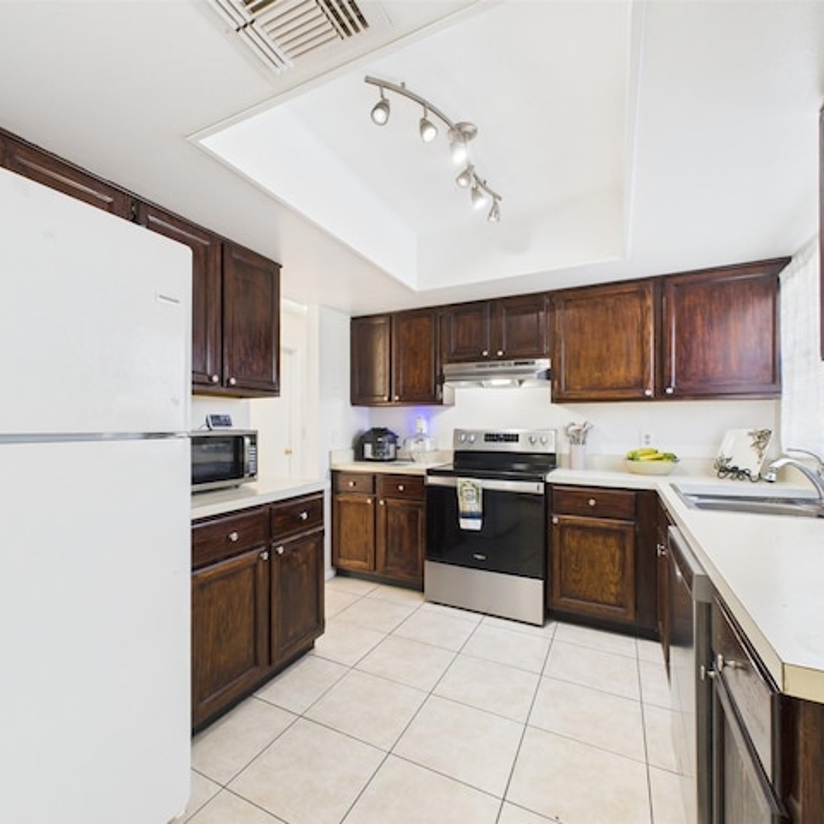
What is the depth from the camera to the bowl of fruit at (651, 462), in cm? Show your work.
Edges: (625, 458), (678, 462)
Physical size parallel to the image plane ≈ 32.7 cm
Size in pixels = √((678 − 625)² + (462 − 458)²) = 53 px
Focal length ≈ 460 px
Depth = focal length × physical size / size in pixels = 460 × 32.7 / 53 = 283.8 cm
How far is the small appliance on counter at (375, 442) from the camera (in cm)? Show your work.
Edges: (352, 445), (398, 445)
Physical size parallel to the image plane ≈ 37.7 cm
Size in pixels = 398 − 352 = 46 px
Depth = focal length × physical size / size in pixels = 460 × 37.7 / 46 = 377.0 cm
